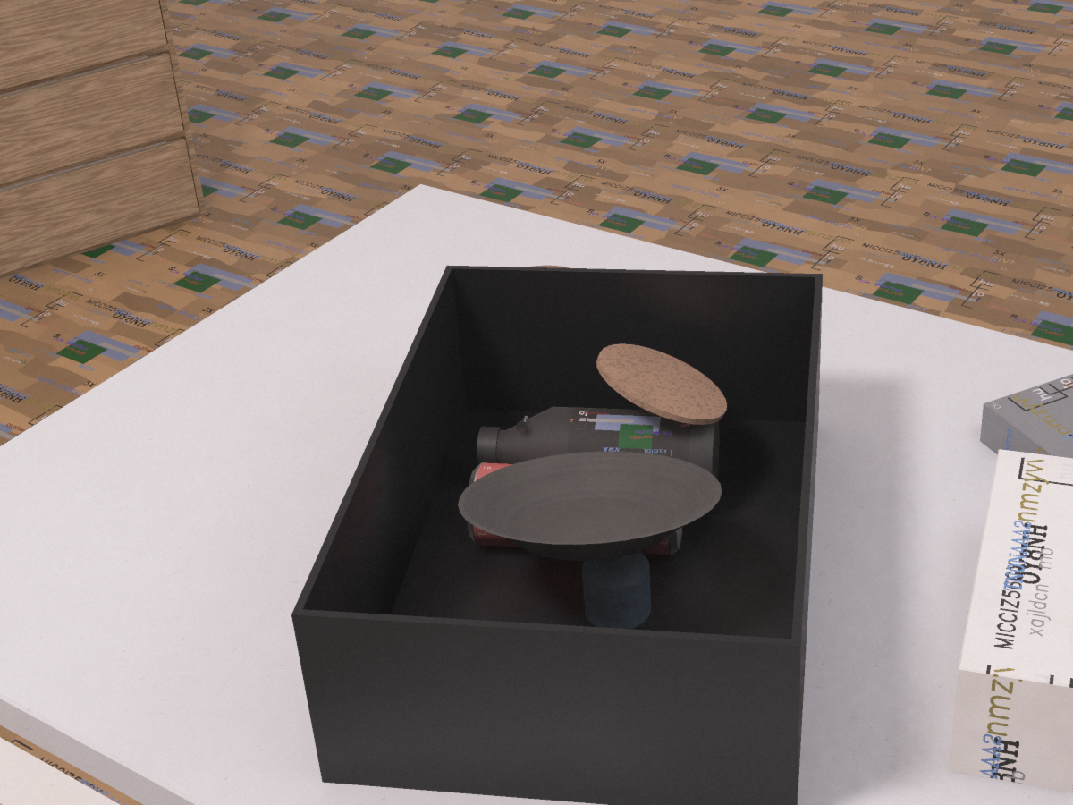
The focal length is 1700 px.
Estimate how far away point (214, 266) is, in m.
2.836
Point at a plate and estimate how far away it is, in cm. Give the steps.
Position in the image: (590, 503)
Opposite edges: (461, 512), (719, 499)
Apparent size = √((719 - 461)² + (512 - 499)²) = 258 px
Actual size ≈ 15.1 cm
Distance = focal length · actual size / apparent size = 1700 · 15.1 / 258 = 99.5 cm
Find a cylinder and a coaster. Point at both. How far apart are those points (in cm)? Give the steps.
Cylinder: at (617, 591), depth ≈ 101.0 cm
Coaster: at (662, 384), depth ≈ 111.0 cm
Offset in the image plane ≈ 12.9 cm
Depth offset = 111.0 - 101.0 = 10.0 cm
Straight-line distance = √(offset in the image plane² + depth offset²) = √(12.9² + 10.0²) = 16.3 cm
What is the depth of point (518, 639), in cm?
85.8
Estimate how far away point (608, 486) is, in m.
1.062
